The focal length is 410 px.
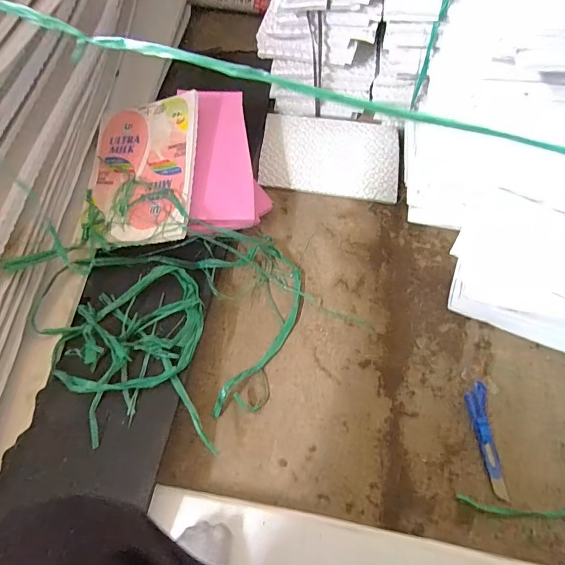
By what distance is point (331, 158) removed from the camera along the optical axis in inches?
31.71

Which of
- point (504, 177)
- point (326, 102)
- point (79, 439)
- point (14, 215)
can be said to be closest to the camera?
point (79, 439)

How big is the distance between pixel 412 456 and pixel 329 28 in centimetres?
70.8

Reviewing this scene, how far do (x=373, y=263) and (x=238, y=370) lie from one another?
0.30 m

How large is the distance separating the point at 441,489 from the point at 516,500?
0.10 meters

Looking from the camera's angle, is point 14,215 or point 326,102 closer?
point 14,215

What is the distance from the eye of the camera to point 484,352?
0.66 meters

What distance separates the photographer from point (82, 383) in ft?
1.87

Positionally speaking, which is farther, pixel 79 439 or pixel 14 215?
pixel 14 215

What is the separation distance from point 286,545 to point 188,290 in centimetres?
38.5

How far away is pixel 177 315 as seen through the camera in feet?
2.06

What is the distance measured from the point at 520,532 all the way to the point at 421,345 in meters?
0.28

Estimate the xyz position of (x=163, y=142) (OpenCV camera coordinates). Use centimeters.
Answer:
(-20.2, -23.7, 69.0)

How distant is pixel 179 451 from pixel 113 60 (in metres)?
0.73

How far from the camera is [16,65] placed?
636 millimetres

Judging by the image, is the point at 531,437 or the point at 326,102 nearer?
the point at 531,437

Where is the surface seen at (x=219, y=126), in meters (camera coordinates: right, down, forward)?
(-0.113, -0.280, 0.731)

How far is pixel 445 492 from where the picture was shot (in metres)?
0.58

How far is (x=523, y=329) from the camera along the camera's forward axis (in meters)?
0.64

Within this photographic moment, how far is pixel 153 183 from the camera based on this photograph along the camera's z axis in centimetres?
66.6

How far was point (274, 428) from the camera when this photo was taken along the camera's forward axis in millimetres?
615

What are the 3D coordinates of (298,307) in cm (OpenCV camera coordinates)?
(2.6, 4.3, 68.7)

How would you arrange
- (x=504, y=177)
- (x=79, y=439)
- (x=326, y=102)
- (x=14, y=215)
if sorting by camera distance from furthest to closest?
(x=326, y=102) > (x=504, y=177) > (x=14, y=215) > (x=79, y=439)
